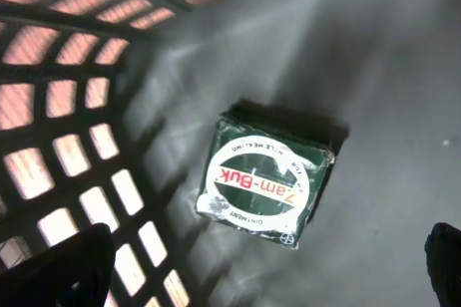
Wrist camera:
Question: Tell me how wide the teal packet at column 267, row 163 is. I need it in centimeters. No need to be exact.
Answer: about 6 centimeters

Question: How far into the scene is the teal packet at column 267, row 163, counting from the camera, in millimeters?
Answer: about 171 millimeters

